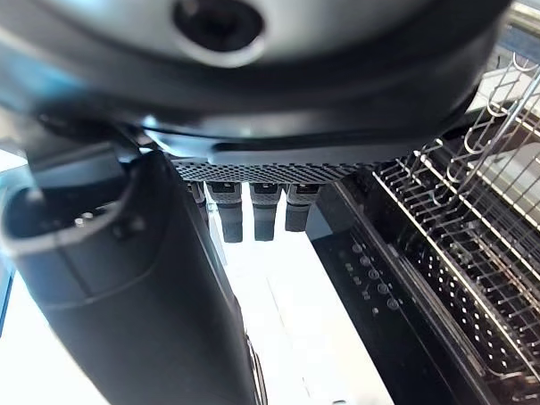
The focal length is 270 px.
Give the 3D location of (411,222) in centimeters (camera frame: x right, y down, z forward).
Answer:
(23.6, 3.4, 45.7)

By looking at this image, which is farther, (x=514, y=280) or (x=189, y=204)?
(x=514, y=280)

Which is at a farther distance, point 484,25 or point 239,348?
point 239,348

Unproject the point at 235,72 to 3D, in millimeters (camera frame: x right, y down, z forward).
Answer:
(-6, -22, 46)

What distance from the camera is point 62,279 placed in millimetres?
45

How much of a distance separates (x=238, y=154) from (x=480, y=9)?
47mm

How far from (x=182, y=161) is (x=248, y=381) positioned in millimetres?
68

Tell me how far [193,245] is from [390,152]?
0.167ft

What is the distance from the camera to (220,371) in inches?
2.64

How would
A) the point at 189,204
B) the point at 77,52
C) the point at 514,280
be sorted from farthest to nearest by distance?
the point at 514,280 > the point at 189,204 > the point at 77,52

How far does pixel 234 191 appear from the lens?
14.1 cm

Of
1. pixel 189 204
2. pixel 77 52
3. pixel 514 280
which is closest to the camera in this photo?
pixel 77 52

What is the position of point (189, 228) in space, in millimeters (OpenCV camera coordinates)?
(-18, 6, 60)

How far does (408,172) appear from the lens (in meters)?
0.519

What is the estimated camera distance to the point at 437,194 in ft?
1.641

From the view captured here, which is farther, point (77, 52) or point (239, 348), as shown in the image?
point (239, 348)

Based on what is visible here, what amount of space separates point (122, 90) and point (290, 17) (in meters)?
0.029

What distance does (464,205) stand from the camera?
48.1 cm

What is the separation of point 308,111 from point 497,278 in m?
0.514

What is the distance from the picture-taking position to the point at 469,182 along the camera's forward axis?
487 millimetres

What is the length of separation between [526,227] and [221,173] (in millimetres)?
555

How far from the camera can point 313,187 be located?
0.143 metres

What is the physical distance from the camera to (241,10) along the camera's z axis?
1.57 inches
